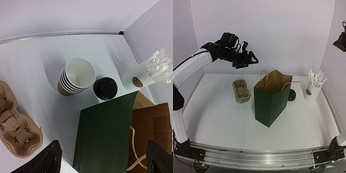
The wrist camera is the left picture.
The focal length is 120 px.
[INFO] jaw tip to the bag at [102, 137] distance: 157mm
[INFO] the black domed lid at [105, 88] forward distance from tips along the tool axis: 356mm
